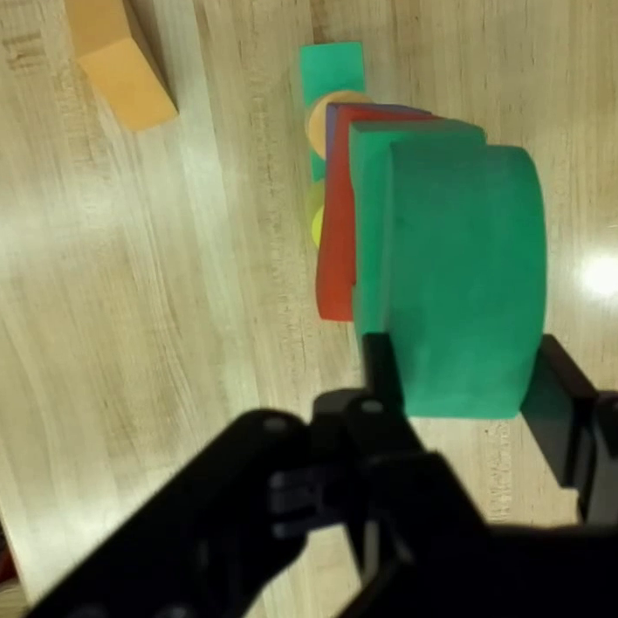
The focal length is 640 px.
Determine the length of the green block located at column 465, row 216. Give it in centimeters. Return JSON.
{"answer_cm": 7.3}
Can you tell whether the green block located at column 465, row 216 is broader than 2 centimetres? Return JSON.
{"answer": true}
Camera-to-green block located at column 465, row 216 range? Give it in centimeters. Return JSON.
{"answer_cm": 16.0}
